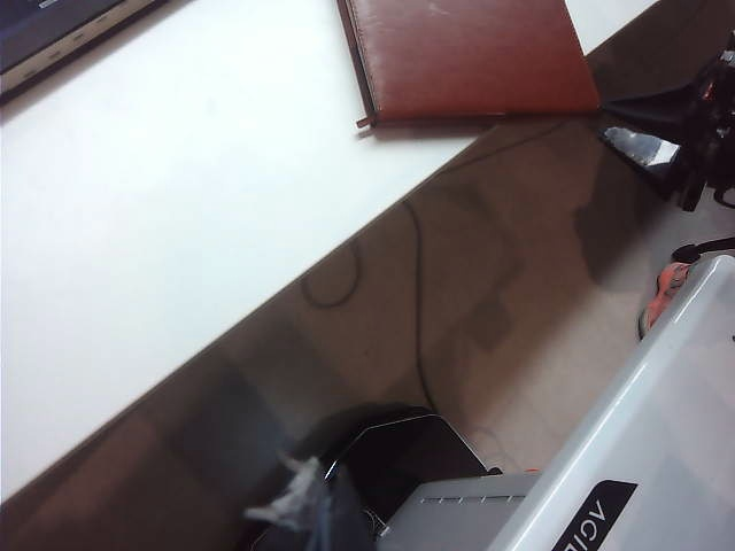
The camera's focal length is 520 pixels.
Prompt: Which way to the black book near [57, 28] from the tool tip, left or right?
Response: Left.

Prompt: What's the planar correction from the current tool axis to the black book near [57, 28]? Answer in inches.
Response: Left: 7.2 in and up: 2.3 in.

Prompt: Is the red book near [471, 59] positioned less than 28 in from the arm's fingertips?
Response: Yes.

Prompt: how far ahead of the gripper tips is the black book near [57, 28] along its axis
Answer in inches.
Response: 10.9 in.

